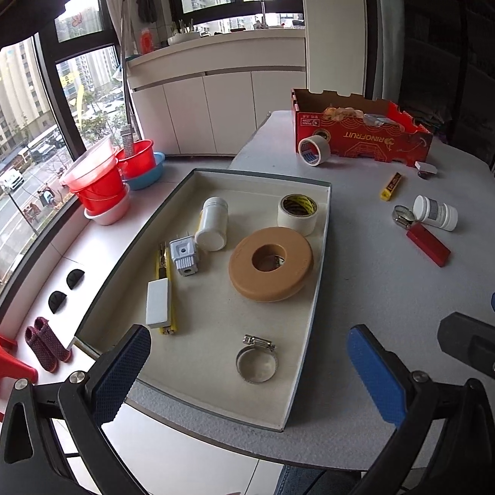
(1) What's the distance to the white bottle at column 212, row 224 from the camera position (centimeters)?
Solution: About 24.6 cm.
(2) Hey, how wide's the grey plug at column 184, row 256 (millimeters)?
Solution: About 30 mm.
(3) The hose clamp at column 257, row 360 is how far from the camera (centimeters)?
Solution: About 18.9 cm.
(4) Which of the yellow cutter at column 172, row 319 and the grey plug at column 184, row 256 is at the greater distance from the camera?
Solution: The grey plug.
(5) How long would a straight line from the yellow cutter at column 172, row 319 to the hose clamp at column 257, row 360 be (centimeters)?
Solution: About 8.7 cm.
